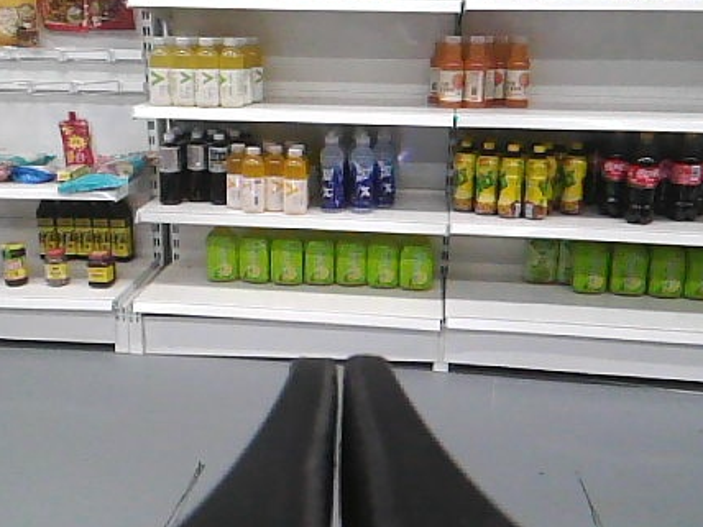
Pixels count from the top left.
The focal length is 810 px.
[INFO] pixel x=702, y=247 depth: 207.5 centimetres.
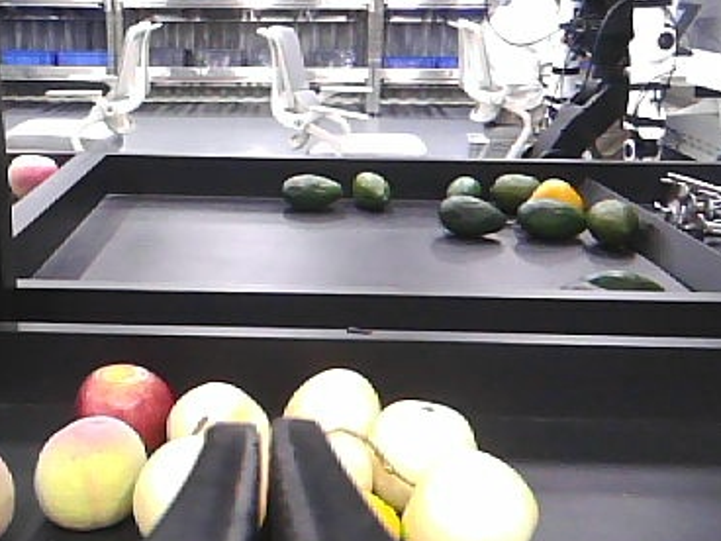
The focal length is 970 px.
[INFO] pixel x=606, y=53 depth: 247.6 centimetres.
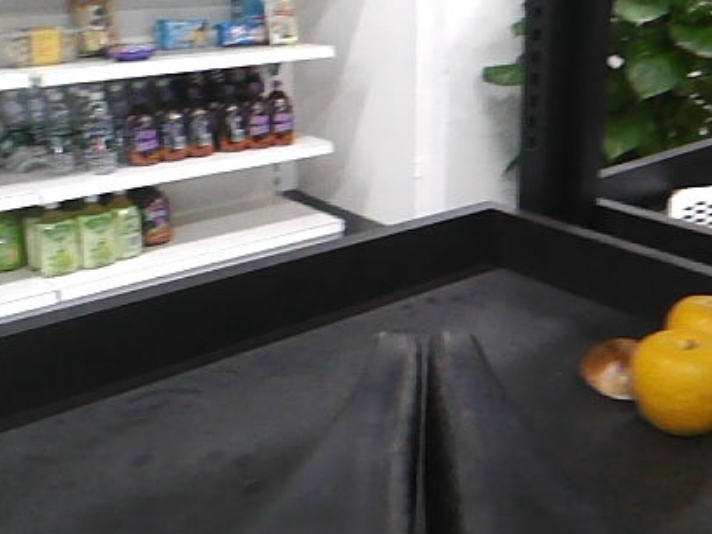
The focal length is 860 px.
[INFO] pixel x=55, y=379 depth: 73.0 centimetres.
